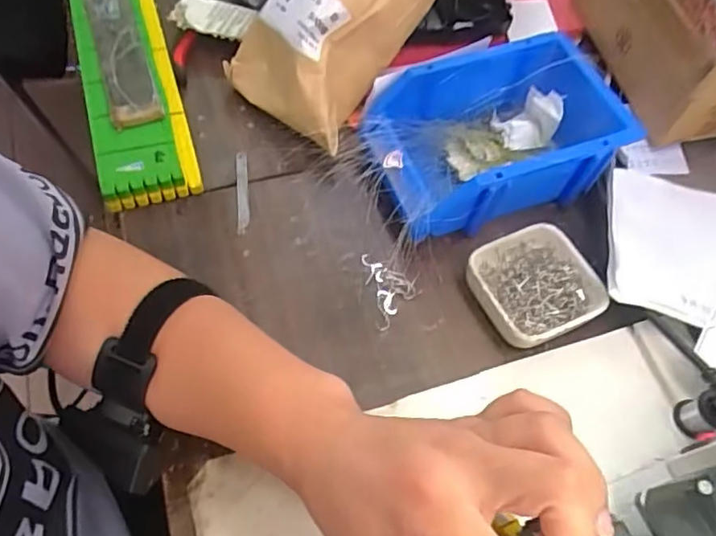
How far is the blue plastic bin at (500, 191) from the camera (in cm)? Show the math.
Opposite edges: (375, 172), (616, 92)
Real span ≈ 20.5 cm
Span in pixels = √((616 - 375)² + (172 - 92)²) = 254 px
Focal length ≈ 590 px
Distance from the camera = focal length × real span / span in pixels = 590 × 20.5 / 254 = 47.6 cm
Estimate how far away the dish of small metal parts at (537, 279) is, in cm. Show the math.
Opposite edges: (504, 235), (566, 334)
Real span ≈ 8.7 cm
Span in pixels = √((566 - 504)² + (334 - 235)²) = 117 px
Distance from the camera = focal length × real span / span in pixels = 590 × 8.7 / 117 = 43.9 cm
